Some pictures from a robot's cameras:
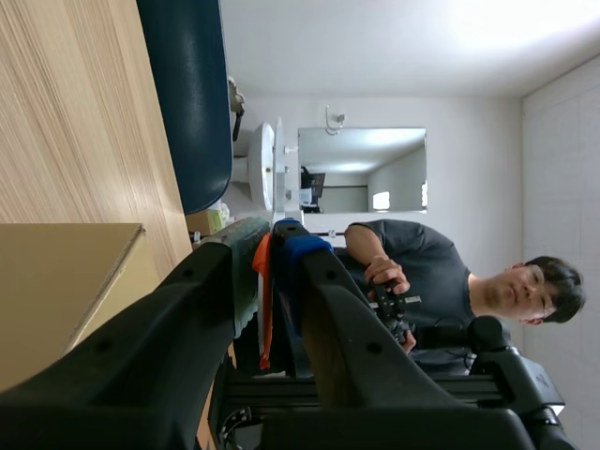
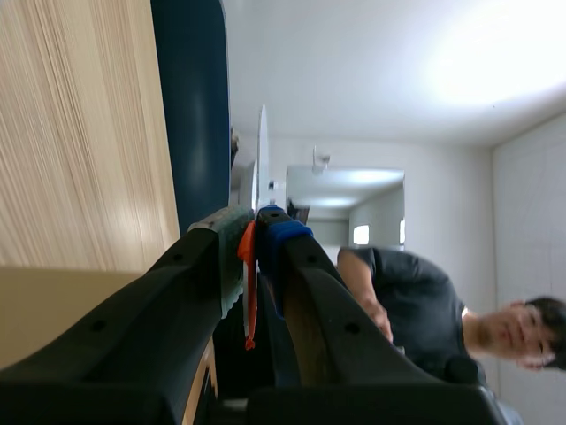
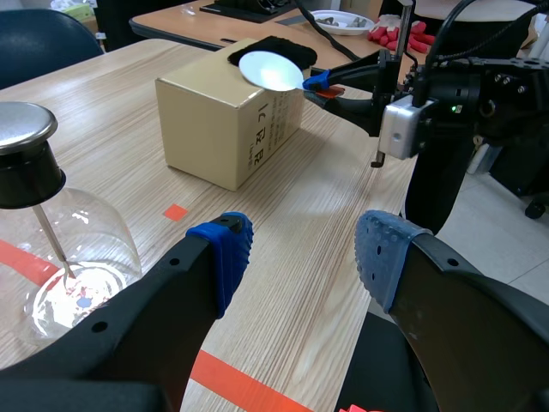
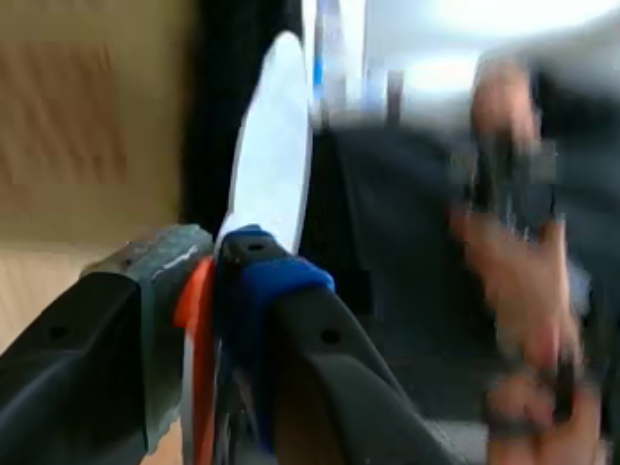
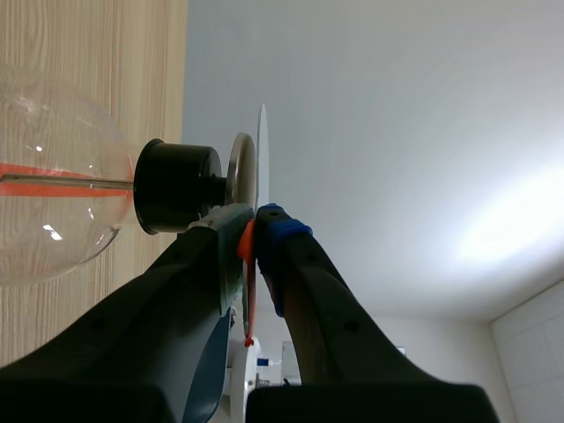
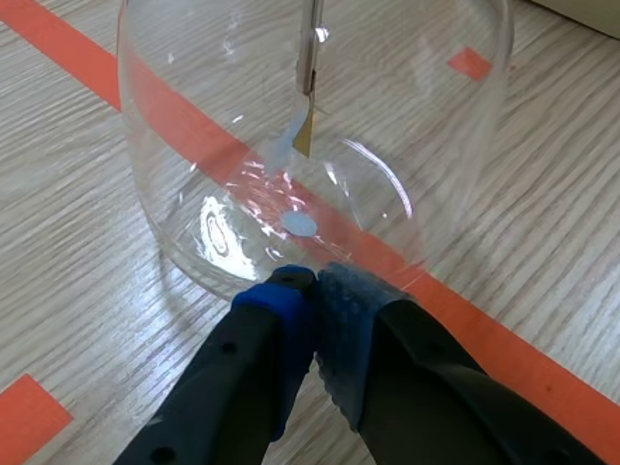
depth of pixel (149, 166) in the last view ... 0.6 feet
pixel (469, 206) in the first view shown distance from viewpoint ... 8.7 feet
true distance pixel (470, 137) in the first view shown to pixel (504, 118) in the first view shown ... 0.9 feet
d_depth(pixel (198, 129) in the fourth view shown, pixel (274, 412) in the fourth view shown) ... 0.1 feet
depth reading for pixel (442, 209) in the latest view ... 0.6 feet
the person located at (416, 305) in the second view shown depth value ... 3.3 feet
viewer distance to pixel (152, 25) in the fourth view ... 0.4 feet
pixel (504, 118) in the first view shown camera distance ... 8.6 feet
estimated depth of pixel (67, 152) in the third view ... 1.3 feet
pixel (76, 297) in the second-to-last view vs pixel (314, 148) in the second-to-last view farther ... pixel (314, 148) in the second-to-last view
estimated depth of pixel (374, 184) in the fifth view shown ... 4.5 feet
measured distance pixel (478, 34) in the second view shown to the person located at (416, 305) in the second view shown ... 3.8 feet
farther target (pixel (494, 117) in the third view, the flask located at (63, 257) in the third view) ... pixel (494, 117) in the third view
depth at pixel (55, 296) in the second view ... 0.6 feet
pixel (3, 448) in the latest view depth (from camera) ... 0.4 feet
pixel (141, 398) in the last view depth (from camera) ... 0.4 feet
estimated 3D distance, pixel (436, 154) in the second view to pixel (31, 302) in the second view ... 9.5 feet
